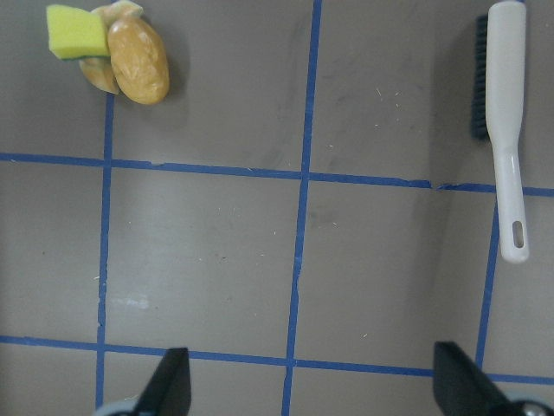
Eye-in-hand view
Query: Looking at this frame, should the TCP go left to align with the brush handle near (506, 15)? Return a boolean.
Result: false
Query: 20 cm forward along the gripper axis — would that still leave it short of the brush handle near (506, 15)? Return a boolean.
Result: true
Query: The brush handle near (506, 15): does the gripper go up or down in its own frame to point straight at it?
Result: up
